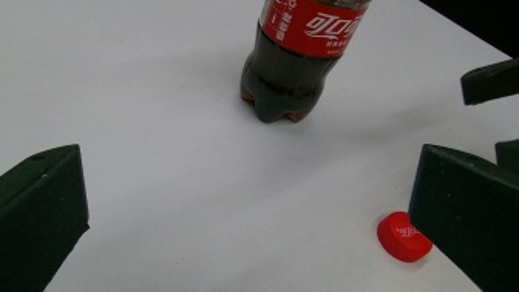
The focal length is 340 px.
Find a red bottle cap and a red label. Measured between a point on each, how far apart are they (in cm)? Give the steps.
Red bottle cap: pixel (407, 243), depth: about 20.0 cm
Red label: pixel (308, 25), depth: about 19.6 cm
Offset across the image: about 14.2 cm
Depth offset = 20.0 - 19.6 = 0.4 cm
Distance = sqrt(offset across the image^2 + depth offset^2) = sqrt(14.2^2 + 0.4^2) = 14.2 cm
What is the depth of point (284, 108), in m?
0.245
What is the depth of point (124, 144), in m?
0.218
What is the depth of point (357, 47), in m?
0.374
